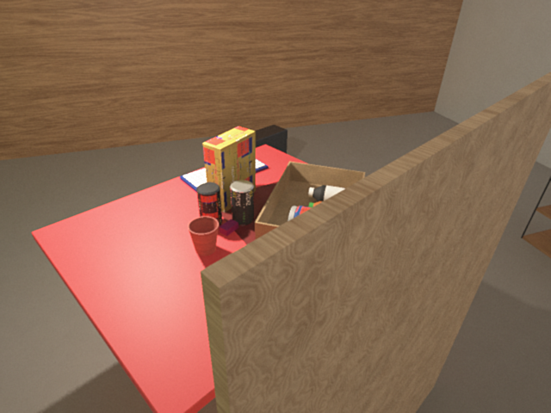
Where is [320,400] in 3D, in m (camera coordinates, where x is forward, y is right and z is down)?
(0.464, 0.056, 0.242)

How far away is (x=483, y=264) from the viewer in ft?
3.281

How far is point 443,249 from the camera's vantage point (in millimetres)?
598

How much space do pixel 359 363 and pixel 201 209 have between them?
65.9 centimetres

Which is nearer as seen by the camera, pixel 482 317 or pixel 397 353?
pixel 397 353

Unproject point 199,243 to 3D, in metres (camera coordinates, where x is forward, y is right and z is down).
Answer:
(0.954, -0.195, 0.094)

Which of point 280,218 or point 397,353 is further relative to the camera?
point 280,218

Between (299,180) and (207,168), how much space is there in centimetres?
35.8

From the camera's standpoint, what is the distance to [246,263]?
9.55 inches

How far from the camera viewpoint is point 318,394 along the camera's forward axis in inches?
17.59

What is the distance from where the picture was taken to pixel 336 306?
1.216 feet

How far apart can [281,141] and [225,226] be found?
1.719 m

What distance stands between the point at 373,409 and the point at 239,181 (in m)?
0.650

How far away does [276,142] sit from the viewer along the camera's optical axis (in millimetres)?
2658

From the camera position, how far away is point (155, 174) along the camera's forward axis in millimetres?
2781

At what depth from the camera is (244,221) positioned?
1088 mm

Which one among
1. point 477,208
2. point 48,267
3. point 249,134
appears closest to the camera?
point 477,208
